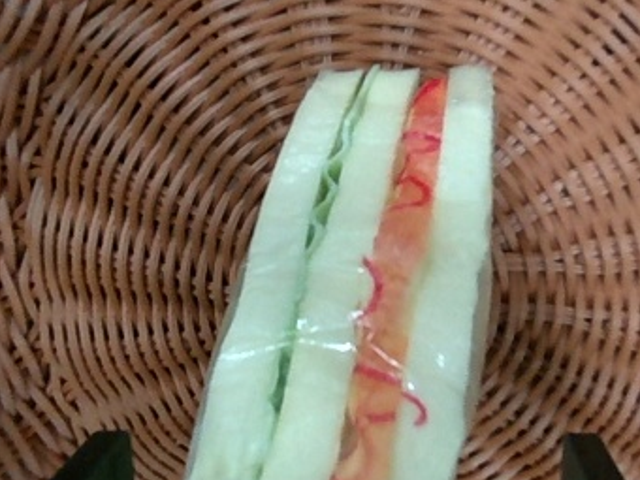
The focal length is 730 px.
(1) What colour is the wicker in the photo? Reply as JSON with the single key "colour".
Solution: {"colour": "brown"}
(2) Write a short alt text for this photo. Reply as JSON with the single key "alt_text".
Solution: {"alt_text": "A wrapped sandwich with white bread, green leafy filling and orange-red filling, lying in a brown wicker basket"}
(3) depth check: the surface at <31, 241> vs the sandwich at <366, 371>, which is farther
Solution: the surface at <31, 241>
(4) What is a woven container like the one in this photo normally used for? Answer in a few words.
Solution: Holding or carrying items
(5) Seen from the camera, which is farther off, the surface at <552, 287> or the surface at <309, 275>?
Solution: the surface at <552, 287>
